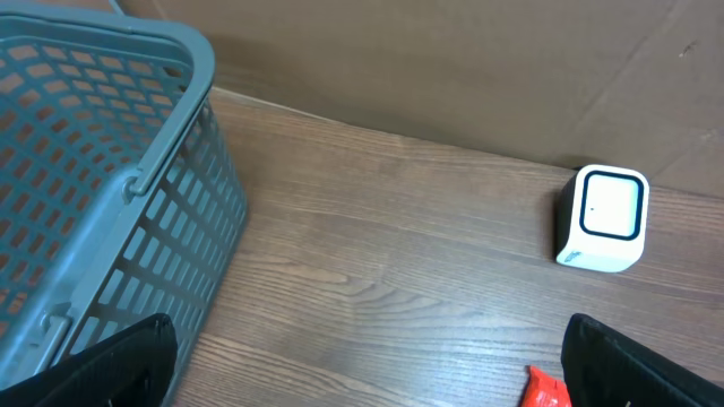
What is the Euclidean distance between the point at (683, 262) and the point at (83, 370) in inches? 26.7
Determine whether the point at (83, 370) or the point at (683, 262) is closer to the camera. point at (83, 370)
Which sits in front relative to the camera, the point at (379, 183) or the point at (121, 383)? point at (121, 383)
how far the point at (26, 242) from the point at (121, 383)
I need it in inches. 20.7
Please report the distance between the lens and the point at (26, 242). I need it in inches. 17.7
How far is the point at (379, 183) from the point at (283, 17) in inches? 10.8
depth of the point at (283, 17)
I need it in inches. 19.8
